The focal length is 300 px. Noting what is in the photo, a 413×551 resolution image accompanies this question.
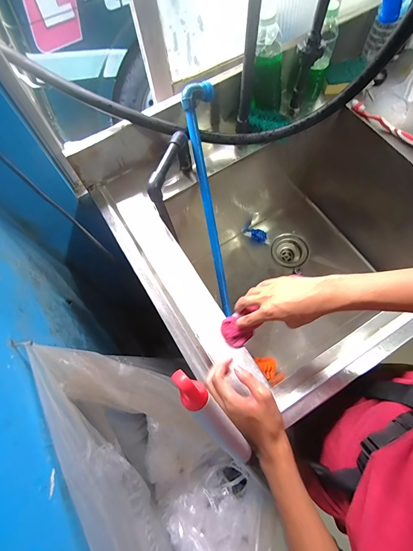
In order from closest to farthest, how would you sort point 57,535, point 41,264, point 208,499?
point 57,535
point 208,499
point 41,264

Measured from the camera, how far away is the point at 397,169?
2.217ft

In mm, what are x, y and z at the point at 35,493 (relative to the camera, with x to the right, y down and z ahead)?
(-176, 224, 305)

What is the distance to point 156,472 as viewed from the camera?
596 millimetres

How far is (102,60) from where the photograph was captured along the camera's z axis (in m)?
1.090

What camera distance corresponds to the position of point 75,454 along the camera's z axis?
0.364 metres

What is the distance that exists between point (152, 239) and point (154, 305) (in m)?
0.140

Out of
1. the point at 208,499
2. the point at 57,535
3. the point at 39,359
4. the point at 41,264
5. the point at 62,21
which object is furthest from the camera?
the point at 62,21

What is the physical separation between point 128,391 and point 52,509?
190mm

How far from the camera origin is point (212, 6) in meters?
0.608

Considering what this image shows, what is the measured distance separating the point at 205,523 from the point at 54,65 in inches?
53.16

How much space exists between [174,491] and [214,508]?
81 mm

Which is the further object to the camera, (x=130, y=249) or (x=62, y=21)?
(x=62, y=21)

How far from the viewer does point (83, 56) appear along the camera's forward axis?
1.048 metres

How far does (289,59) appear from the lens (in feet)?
2.137

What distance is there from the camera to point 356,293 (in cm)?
38.0

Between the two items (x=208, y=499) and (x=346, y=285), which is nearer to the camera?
(x=346, y=285)

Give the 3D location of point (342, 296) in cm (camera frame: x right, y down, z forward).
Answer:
(17.8, 2.8, 38.9)

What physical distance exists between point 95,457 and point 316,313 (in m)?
0.360

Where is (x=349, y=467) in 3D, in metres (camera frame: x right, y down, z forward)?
(0.187, 0.252, 0.389)

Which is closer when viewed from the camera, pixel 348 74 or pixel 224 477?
pixel 224 477

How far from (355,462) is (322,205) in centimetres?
78.8

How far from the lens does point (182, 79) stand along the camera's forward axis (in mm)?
713
